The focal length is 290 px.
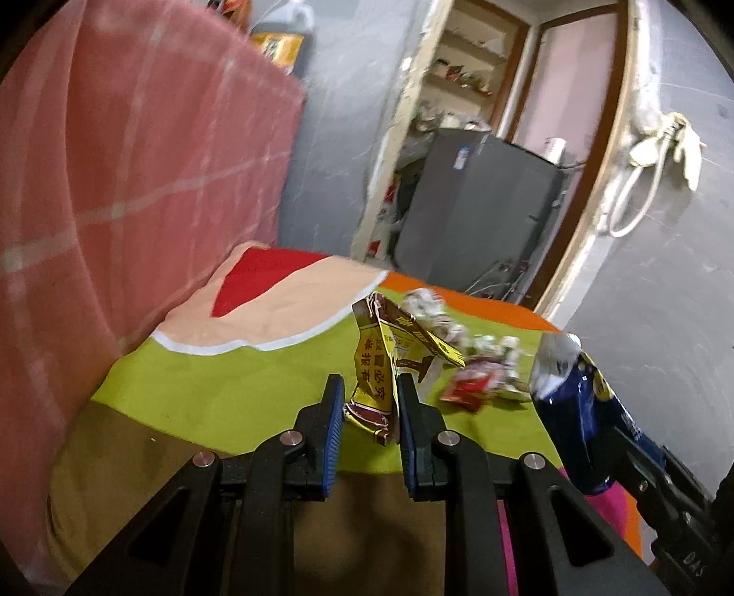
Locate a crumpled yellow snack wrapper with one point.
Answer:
(375,369)

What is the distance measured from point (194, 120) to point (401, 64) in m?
0.579

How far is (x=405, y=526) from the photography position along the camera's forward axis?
0.115 m

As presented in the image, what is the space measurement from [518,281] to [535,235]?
0.251 meters

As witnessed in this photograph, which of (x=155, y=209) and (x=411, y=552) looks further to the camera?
(x=155, y=209)

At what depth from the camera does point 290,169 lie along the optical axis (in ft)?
2.043

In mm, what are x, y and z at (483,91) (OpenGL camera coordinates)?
(815, 1469, -1526)

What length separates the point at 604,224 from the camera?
719 millimetres

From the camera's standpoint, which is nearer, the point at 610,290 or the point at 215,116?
the point at 215,116

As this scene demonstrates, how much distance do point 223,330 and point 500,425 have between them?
0.754 ft

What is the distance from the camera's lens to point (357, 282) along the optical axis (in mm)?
324

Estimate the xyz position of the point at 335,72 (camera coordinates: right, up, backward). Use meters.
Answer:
(-0.070, 0.513, -0.504)

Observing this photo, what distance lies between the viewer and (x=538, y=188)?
40.77 inches

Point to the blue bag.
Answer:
(576, 407)

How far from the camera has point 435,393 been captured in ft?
0.729

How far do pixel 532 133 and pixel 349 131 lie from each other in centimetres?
137.9

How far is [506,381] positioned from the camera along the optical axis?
221 mm

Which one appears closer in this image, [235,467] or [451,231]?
[235,467]

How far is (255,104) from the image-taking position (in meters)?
0.256
